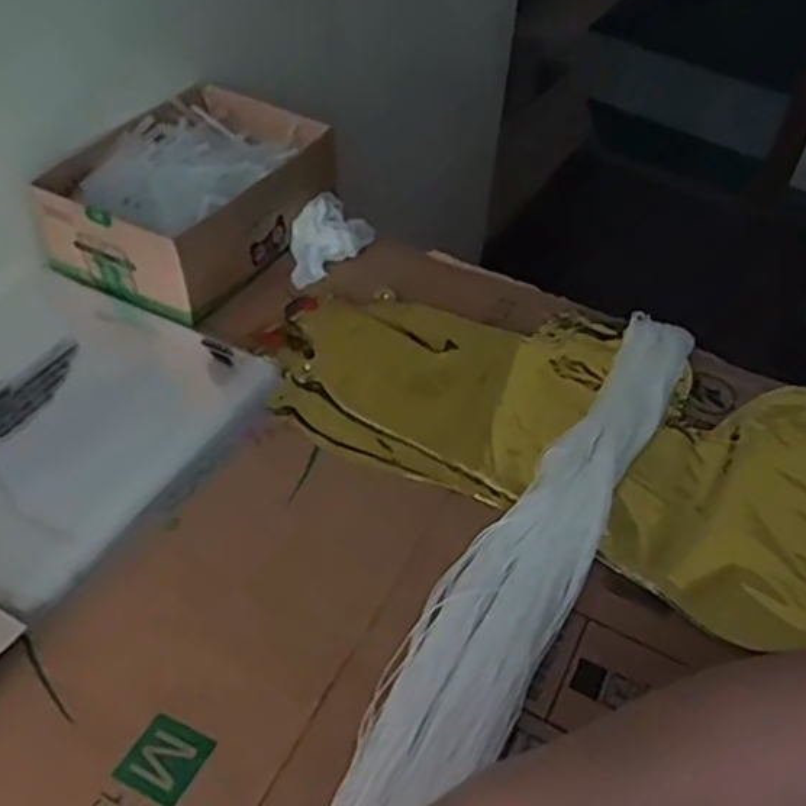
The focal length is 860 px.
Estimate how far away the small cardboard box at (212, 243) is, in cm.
64.0
